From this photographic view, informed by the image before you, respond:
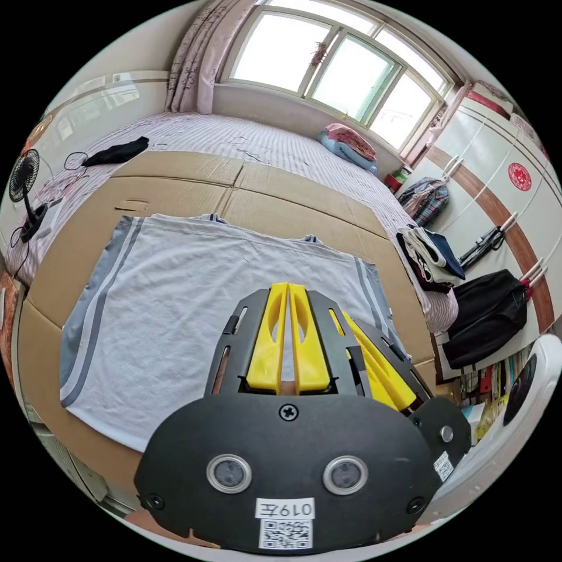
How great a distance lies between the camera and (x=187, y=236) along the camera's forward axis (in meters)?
0.285

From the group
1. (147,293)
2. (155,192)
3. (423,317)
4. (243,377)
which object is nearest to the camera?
(243,377)

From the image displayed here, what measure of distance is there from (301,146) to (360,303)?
4.618ft

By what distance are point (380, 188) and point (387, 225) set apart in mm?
764

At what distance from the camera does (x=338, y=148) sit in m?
1.281

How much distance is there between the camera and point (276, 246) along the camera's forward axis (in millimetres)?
345

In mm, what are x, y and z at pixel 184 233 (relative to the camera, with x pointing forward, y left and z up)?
(288, 197, 102)

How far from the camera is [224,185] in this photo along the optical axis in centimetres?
42.9

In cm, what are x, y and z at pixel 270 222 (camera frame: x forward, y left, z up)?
(39.8, 3.2, 15.5)

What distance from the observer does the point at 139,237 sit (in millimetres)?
245

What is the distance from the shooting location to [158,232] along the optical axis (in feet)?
0.872

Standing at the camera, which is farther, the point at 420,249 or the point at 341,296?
the point at 420,249

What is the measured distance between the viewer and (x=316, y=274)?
343 mm

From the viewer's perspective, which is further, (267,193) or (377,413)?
(267,193)

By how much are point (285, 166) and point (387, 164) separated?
2.183m

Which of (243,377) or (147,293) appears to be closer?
(243,377)

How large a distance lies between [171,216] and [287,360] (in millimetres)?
363

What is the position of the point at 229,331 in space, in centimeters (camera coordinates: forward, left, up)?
(8.3, 2.9, -2.5)

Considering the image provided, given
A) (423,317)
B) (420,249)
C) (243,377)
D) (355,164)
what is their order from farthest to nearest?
(355,164) > (420,249) > (423,317) > (243,377)

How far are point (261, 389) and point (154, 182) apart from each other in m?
0.595

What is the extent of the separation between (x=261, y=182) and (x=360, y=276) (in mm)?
435

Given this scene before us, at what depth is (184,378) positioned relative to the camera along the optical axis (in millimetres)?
175

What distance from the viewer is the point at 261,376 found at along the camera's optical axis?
63 millimetres
